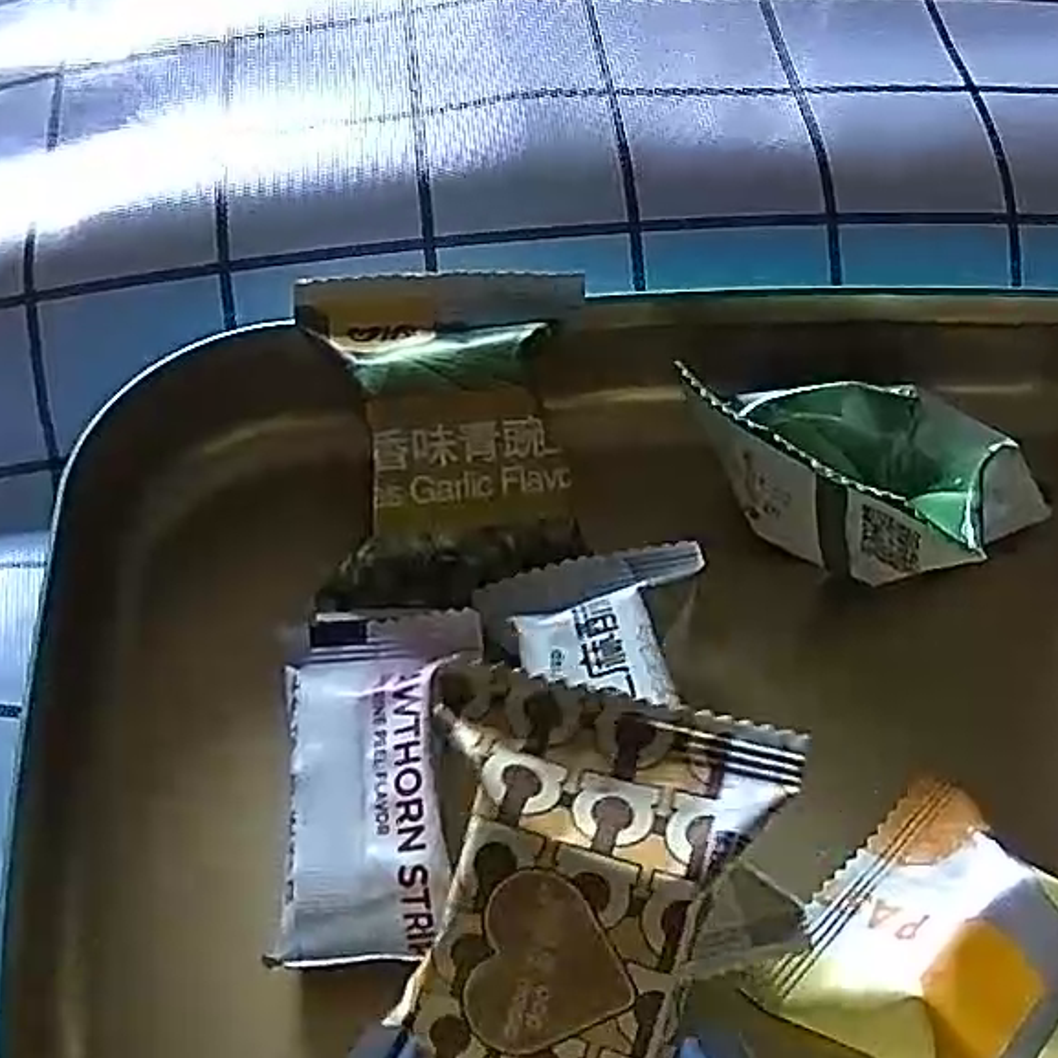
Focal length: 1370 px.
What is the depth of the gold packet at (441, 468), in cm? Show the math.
Actual size ≈ 6.1 cm
Endpoints: (438, 277), (444, 606)
Size in pixels = √((444 − 438)² + (606 − 277)²) = 329 px
Depth = focal length × actual size / size in pixels = 1370 × 6.1 / 329 = 25.4 cm
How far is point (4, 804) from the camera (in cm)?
21.3
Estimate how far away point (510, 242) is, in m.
0.262
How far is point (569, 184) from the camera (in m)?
0.263
